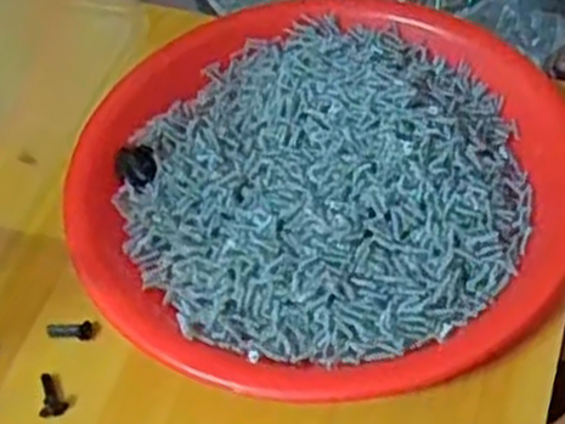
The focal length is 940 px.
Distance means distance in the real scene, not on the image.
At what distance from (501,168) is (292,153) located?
0.319 ft

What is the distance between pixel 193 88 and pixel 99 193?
85 mm

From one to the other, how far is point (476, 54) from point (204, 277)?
0.18m

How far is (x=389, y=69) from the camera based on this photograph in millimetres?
444

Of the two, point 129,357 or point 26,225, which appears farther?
point 26,225

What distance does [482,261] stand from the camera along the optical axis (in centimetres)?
39.1

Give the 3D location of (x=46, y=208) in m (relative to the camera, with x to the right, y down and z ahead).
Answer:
(-0.111, -0.002, 0.453)

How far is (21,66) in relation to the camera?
51.3 cm

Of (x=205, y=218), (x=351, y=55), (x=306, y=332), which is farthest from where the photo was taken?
(x=351, y=55)

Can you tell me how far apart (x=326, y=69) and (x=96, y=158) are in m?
0.12

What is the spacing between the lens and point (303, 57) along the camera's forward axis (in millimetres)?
473

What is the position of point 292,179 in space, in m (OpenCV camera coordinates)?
(0.004, -0.015, 0.422)

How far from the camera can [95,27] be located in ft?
1.70

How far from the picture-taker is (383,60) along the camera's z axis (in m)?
0.46

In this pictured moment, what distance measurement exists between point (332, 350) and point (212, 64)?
7.14 inches

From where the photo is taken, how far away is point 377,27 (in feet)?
1.58

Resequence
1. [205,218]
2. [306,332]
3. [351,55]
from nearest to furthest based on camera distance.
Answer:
[306,332] < [205,218] < [351,55]

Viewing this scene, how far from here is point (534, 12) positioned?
1023 millimetres

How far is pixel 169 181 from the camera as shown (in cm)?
43.2

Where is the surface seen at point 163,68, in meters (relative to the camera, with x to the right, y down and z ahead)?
(-0.059, -0.072, 0.475)

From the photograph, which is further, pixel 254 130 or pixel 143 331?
pixel 254 130

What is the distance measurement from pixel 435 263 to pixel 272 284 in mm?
69

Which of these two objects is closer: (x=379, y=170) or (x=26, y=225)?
(x=379, y=170)
